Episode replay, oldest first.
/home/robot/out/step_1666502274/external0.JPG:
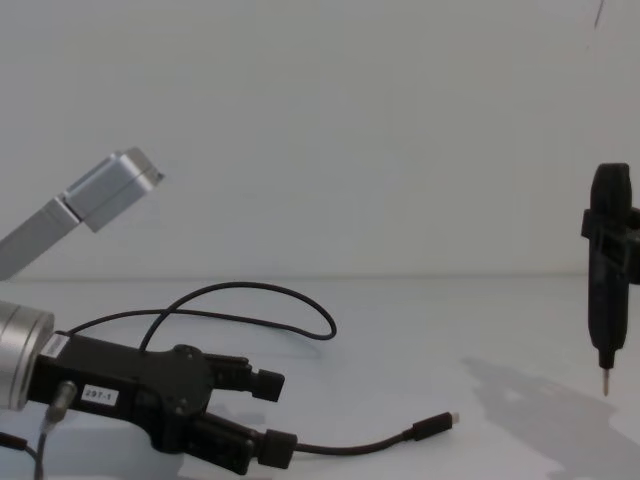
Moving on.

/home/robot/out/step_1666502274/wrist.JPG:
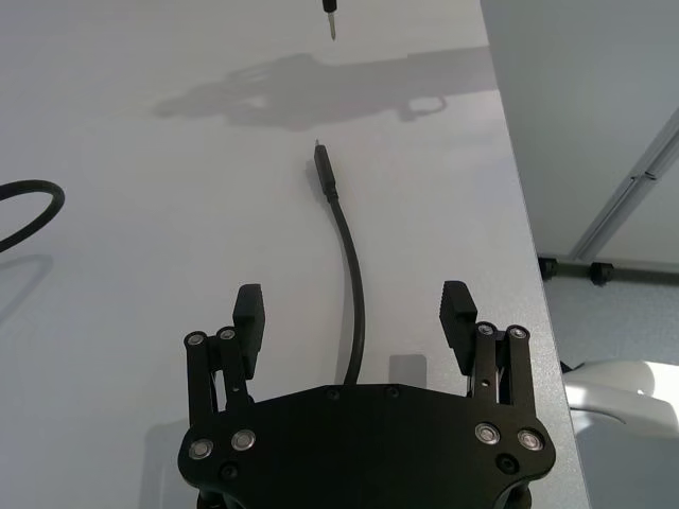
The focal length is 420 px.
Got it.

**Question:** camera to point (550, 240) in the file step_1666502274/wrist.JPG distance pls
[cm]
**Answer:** 108.9

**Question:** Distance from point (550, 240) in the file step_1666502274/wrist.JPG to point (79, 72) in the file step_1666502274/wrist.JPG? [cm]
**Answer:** 108.1

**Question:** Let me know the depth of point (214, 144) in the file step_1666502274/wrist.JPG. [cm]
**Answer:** 27.6

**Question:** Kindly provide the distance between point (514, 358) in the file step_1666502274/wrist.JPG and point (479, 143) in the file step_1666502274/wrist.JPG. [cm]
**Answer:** 17.6

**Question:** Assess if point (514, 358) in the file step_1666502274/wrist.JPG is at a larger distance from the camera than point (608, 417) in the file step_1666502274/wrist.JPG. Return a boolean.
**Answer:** false

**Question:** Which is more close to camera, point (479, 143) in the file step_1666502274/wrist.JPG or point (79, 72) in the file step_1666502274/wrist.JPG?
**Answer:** point (479, 143) in the file step_1666502274/wrist.JPG

